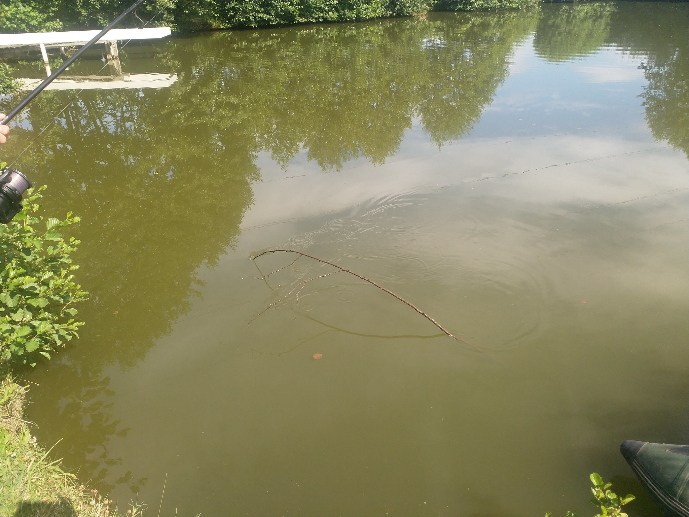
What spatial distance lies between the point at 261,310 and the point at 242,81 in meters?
9.75

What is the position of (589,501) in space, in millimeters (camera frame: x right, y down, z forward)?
(1511, 1497, 2838)

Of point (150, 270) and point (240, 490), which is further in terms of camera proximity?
point (150, 270)

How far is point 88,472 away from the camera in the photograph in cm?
309

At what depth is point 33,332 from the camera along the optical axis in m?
3.67

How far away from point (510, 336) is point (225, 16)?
75.3ft

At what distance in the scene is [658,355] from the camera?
382 centimetres

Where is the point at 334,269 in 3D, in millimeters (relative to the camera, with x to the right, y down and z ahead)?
(-103, 117, 4930)

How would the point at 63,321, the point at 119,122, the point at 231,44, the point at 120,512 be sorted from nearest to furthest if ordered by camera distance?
the point at 120,512, the point at 63,321, the point at 119,122, the point at 231,44

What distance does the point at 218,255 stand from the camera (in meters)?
5.29

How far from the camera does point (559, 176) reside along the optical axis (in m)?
6.77

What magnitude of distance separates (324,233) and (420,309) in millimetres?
1716

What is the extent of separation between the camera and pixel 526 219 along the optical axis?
18.6 feet

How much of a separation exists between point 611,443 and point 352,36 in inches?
785

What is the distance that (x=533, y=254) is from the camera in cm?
503

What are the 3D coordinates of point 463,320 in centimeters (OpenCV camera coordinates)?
(109, 57, 420)

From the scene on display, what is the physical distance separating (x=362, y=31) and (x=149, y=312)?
66.1 feet

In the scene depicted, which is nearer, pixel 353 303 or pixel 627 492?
pixel 627 492

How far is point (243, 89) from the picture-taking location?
461 inches

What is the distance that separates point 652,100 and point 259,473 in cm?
1129

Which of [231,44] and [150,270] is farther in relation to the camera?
[231,44]

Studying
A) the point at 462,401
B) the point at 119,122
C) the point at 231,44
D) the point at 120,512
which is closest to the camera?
the point at 120,512

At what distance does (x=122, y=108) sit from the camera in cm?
1023
